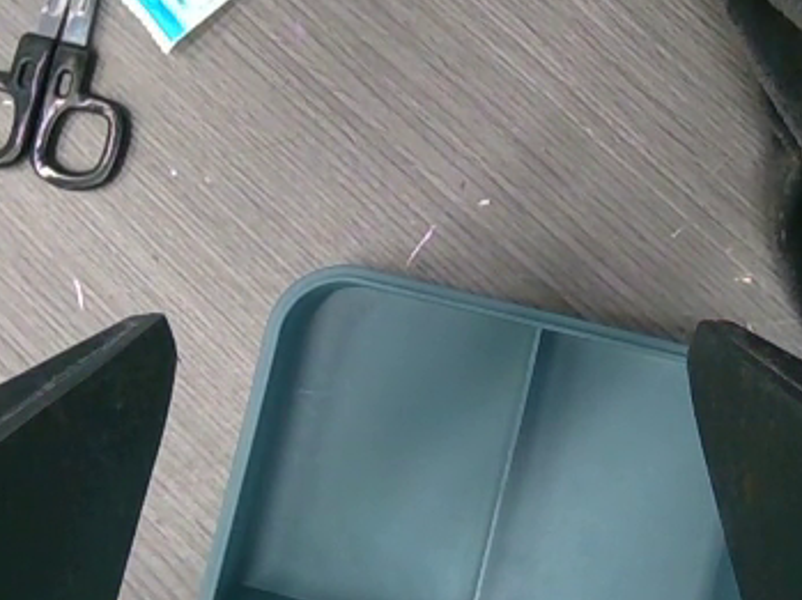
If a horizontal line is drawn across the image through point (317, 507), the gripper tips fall above it.
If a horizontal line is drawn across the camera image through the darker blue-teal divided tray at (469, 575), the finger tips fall above it.
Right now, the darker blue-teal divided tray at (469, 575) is 16.3 cm from the gripper tips.
